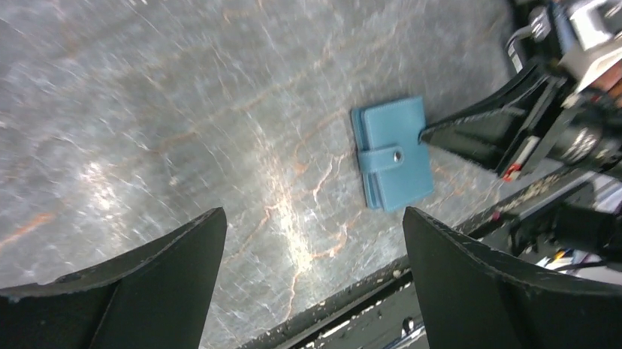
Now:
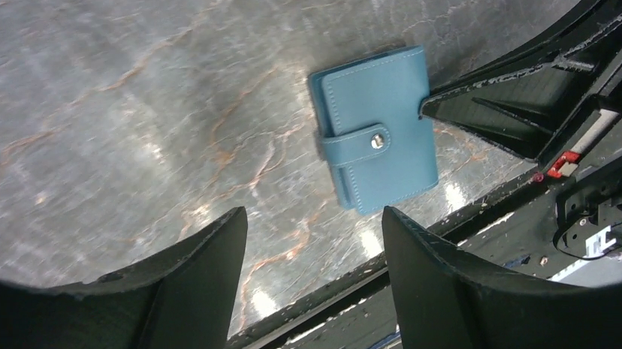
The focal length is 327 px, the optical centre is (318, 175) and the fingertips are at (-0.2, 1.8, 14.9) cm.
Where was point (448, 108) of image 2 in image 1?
[438, 136]
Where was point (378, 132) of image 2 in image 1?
[397, 150]
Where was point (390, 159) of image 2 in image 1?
[404, 171]
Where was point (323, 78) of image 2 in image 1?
[364, 111]
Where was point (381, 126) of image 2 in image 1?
[398, 146]
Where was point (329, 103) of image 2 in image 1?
[367, 127]
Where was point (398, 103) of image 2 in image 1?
[407, 131]
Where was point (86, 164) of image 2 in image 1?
[210, 160]
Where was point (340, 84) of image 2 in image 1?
[374, 115]
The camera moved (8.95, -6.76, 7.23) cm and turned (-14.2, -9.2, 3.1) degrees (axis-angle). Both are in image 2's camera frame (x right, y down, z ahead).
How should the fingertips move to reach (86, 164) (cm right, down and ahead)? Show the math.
Match in image 1: (210, 160)
Lens distortion: small
Without the rotation = (210, 160) rotated by (14.2, 9.2, -3.1) degrees = (260, 83)
Disparity in x = 260 − 86 = 174 px
Pixels from centre = 260 − 318 = -58 px
Depth = (focal length × move right − pixels from centre × move ahead) / disparity = (327 × 8.95 − (-58) × 7.23) / 174 = (2926.65 − (-419.34)) / 174 = 3345.99 / 174 = 19.2 cm
Right of the camera ≈ -13.8 cm
Down from the camera ≈ -0.7 cm
From the fingertips = (right, down, depth) − fingertips = (-13.8, -0.7, 19.2) − (-0.2, 1.8, 14.9) = (-13.6, -2.5, 4.3) cm
Would the fingertips close on that exact spot? no
